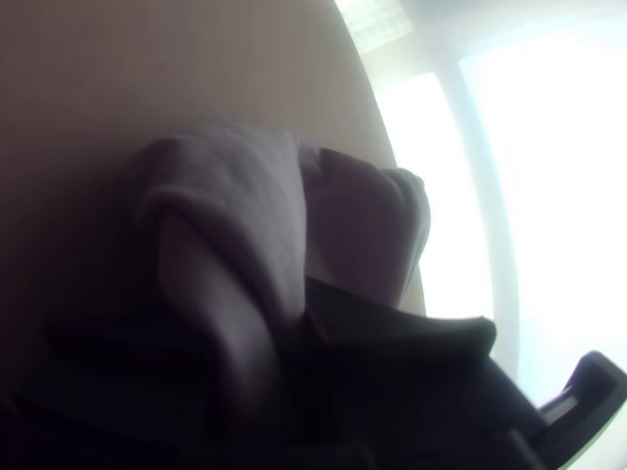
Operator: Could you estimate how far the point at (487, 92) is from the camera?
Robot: 0.481m
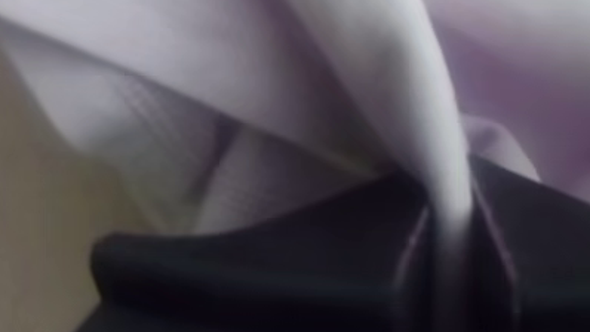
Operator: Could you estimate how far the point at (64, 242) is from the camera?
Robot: 0.191m
